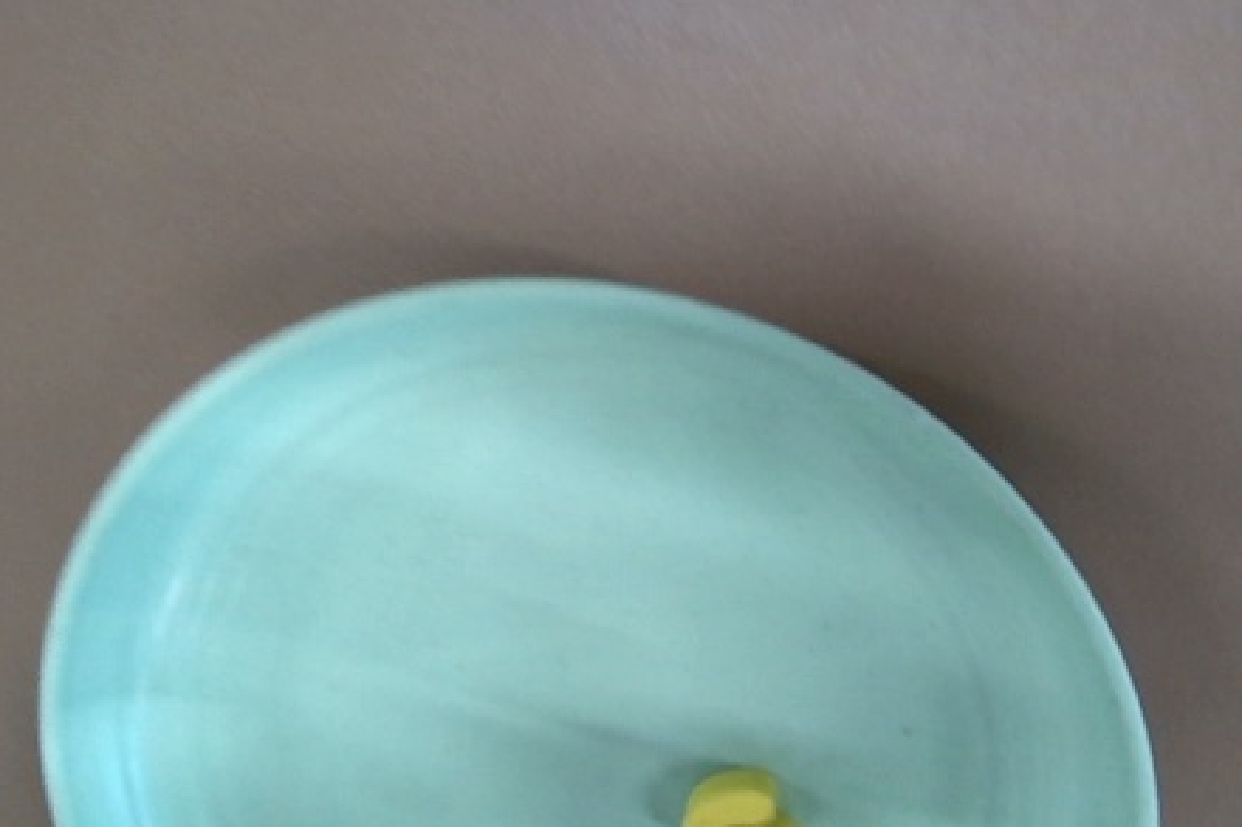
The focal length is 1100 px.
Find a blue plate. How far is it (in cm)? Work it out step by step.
Pixel: (486, 563)
Endpoints: (43, 723), (1141, 723)
Span in pixels = 1141 − 43 = 1098 px
Actual span ≈ 19.2 cm
Depth = focal length × actual span ÷ span in pixels = 1100 × 19.2 ÷ 1098 = 19.2 cm
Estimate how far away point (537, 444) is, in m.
0.191
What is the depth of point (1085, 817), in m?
0.189
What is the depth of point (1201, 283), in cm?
17.4
